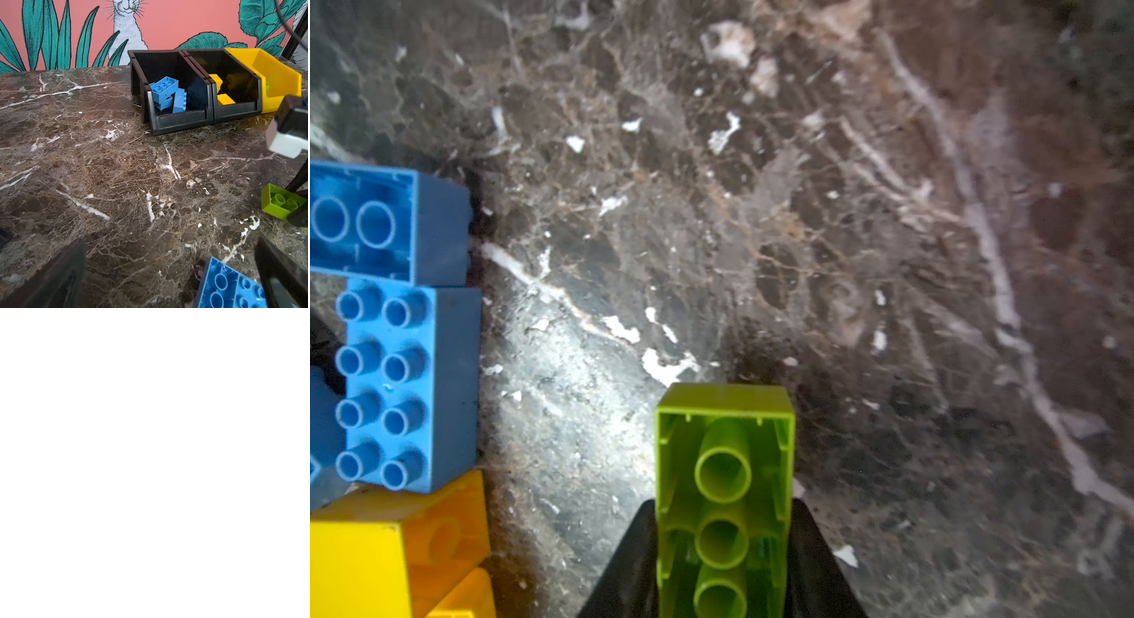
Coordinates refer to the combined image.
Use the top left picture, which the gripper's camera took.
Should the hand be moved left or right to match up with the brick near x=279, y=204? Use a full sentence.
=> In the photo, the brick near x=279, y=204 is found to the right of the gripper.
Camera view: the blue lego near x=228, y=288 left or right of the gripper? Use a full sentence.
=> Relative to the gripper, the blue lego near x=228, y=288 is on the right.
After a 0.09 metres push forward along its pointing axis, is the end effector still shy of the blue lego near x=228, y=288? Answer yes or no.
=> no
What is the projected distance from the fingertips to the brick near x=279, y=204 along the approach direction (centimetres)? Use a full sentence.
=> Moving straight along its axis, the tool tip reaches the level of the brick near x=279, y=204 after 10.4 centimetres.
